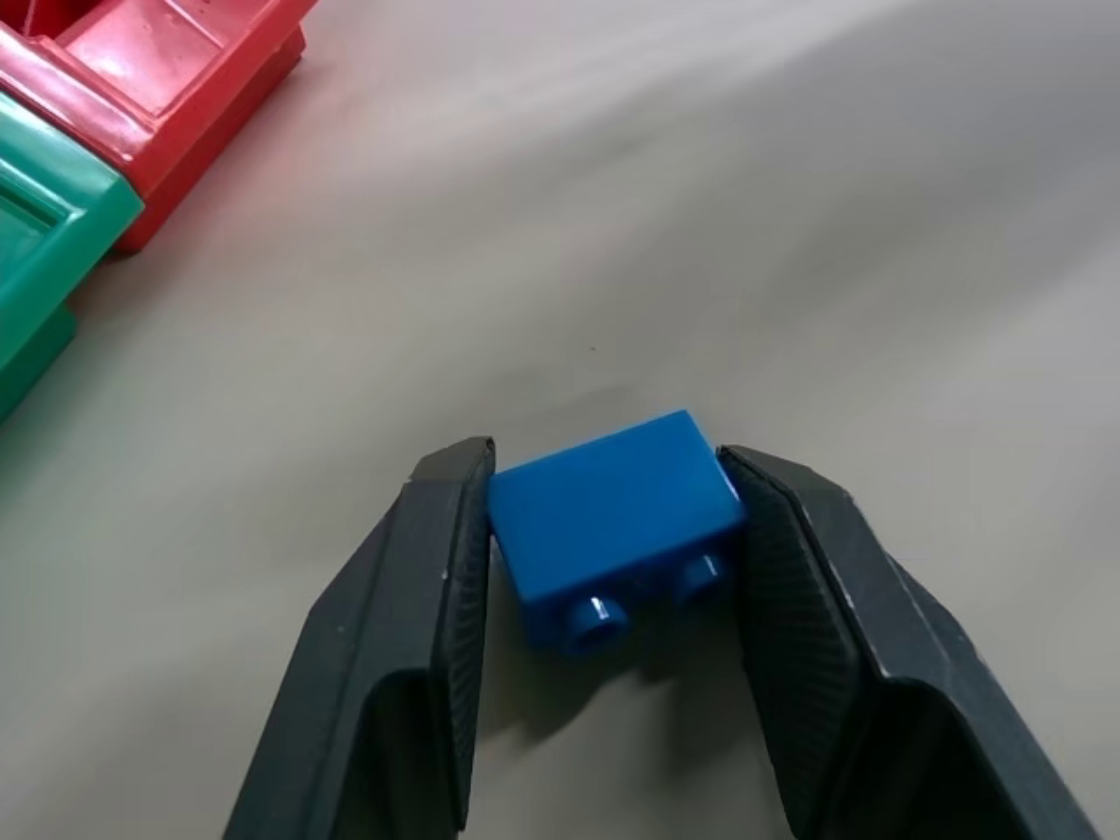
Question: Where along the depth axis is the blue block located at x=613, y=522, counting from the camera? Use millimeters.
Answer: 89

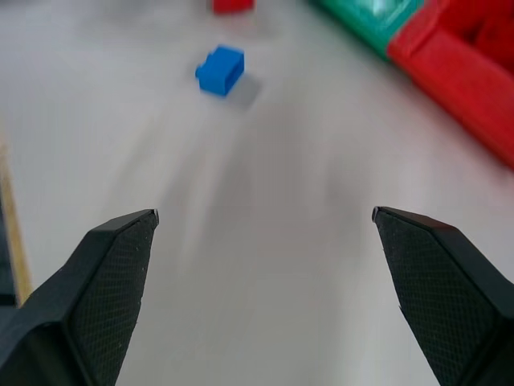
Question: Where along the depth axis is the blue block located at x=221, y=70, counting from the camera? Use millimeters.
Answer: 198

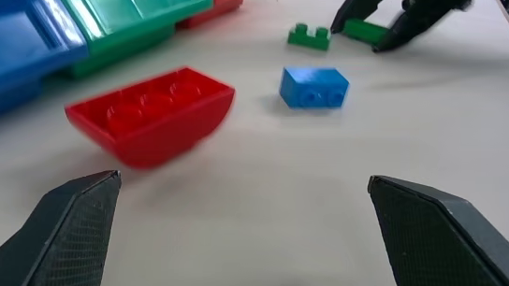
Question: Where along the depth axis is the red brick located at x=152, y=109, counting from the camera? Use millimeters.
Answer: 149

